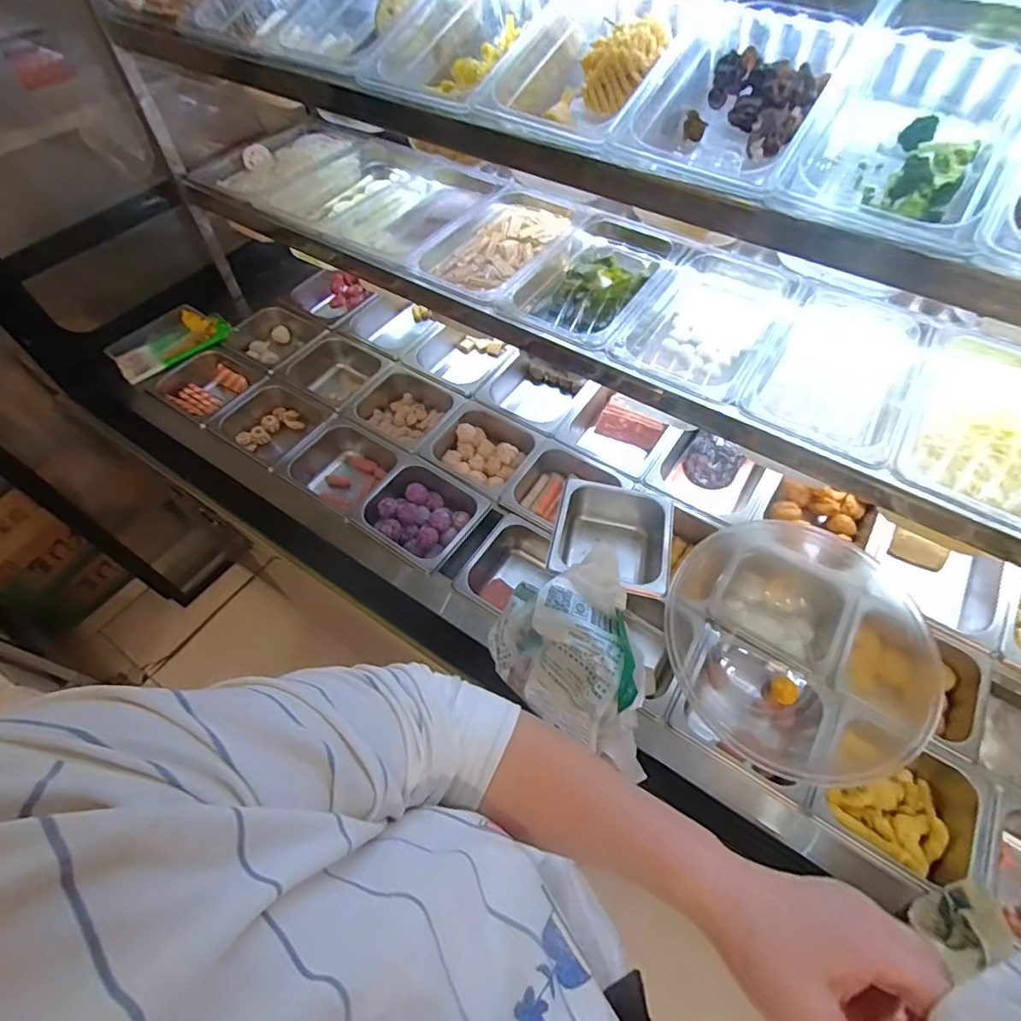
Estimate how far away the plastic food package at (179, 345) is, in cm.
104.3
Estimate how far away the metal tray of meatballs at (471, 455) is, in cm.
93.4
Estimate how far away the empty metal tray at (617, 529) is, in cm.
75.5
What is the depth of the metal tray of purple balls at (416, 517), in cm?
85.9
